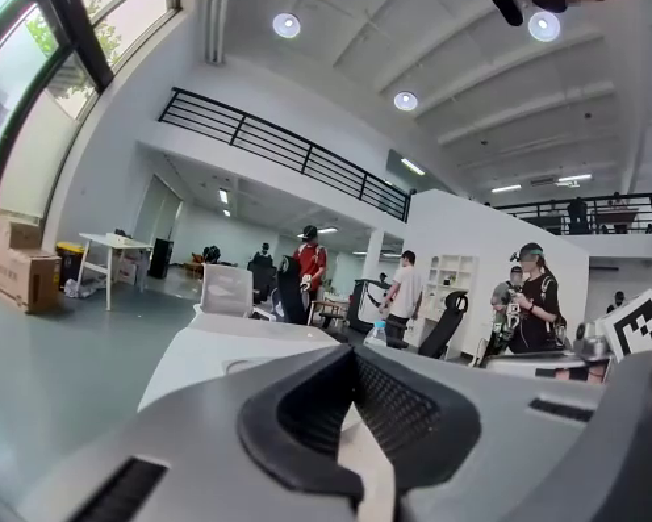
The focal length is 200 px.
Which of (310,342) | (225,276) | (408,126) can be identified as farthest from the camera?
(408,126)

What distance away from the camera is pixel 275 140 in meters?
4.042

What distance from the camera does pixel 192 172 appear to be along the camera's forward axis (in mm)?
4277

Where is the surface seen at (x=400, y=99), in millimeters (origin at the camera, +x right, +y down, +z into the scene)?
(1777, -4129, 3912)

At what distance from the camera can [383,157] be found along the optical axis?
523.2 centimetres

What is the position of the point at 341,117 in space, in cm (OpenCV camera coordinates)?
(31.6, -386.1, 460.1)

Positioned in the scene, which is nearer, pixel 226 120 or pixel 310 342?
pixel 310 342

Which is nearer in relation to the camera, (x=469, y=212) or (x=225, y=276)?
(x=225, y=276)

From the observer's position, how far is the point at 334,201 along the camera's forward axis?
473.6cm

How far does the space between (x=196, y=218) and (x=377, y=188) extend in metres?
5.476

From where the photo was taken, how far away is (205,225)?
567.4 cm

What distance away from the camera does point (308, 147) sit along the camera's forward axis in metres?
4.353

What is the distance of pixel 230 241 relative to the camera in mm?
5912

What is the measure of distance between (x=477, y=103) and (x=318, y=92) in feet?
13.619

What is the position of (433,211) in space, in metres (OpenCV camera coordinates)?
(2.915, -1.371, 4.832)

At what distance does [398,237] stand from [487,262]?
2574mm

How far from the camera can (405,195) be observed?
5.626 metres

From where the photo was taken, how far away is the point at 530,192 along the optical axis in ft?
14.031

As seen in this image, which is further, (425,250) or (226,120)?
(425,250)

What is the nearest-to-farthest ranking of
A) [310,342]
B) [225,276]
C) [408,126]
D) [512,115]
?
[310,342] < [225,276] < [512,115] < [408,126]

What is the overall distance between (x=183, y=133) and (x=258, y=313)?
4.087m

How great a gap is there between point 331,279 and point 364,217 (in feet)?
7.255

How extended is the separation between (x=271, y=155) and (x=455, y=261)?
15.723ft
